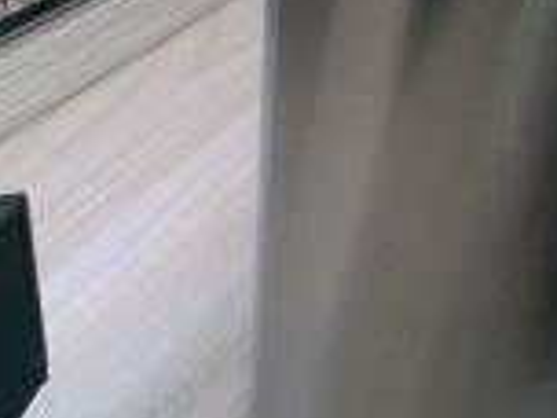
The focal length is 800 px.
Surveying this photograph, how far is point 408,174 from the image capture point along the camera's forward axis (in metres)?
0.11

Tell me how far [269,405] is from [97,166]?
140 millimetres

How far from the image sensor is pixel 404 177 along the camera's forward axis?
10.8 cm

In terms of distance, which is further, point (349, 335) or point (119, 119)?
point (119, 119)

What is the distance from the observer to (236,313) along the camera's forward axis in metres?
0.24

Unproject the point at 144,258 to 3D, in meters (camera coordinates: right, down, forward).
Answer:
(-0.041, 0.015, 0.257)

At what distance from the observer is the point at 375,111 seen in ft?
0.35

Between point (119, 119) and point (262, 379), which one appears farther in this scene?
point (119, 119)

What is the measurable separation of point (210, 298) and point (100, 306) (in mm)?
32

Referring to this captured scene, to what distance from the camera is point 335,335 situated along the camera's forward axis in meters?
0.14

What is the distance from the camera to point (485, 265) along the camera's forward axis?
0.367ft

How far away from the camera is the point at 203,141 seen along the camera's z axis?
0.985 ft

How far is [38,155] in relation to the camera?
0.954ft

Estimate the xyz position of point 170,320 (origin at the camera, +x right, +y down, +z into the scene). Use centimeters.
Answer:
(-3.1, 3.3, 23.9)

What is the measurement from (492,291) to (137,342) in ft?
0.46

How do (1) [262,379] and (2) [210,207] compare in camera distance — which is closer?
(1) [262,379]

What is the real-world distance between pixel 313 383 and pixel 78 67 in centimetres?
21.8

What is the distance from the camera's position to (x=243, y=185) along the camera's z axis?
0.28m

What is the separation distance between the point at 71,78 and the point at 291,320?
0.21 metres

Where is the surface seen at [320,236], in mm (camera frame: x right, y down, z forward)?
(7, 4, 126)

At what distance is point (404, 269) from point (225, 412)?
0.12 m
